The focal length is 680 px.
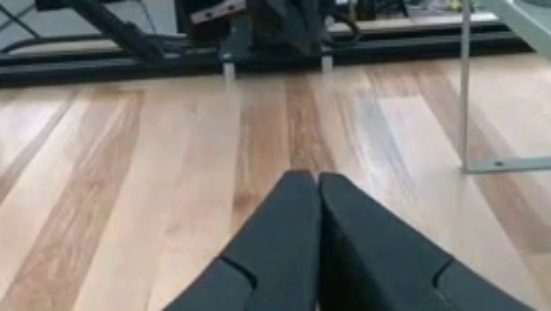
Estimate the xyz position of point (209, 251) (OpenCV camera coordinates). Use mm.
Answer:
(-42, 59, 442)

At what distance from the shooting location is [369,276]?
0.072 meters

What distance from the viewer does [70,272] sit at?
0.429 m

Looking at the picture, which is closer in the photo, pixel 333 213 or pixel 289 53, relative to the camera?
pixel 333 213

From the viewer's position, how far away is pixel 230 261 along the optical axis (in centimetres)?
7.5

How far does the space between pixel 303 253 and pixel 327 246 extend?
0.033 ft

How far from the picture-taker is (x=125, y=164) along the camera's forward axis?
563mm

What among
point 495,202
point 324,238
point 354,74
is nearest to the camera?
point 324,238

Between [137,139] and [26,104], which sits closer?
[137,139]

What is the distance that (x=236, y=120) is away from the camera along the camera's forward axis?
633 millimetres

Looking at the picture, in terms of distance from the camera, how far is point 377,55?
76.2cm

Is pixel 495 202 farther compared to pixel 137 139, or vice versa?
pixel 137 139

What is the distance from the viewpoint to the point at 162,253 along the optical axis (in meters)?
0.443

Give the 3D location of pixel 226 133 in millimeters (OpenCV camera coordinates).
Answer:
(-44, -20, 610)

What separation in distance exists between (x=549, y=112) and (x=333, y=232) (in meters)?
0.569

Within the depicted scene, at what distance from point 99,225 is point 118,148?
0.130 m

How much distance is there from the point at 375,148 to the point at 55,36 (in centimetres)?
51.0

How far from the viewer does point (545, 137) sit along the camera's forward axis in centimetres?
56.0

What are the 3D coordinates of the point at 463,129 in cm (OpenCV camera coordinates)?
(14.7, -2.1, 54.6)

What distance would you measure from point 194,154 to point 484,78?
12.19 inches

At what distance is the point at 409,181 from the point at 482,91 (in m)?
0.199

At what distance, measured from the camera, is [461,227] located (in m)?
0.448

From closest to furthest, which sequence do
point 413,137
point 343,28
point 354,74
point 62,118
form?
1. point 413,137
2. point 62,118
3. point 354,74
4. point 343,28
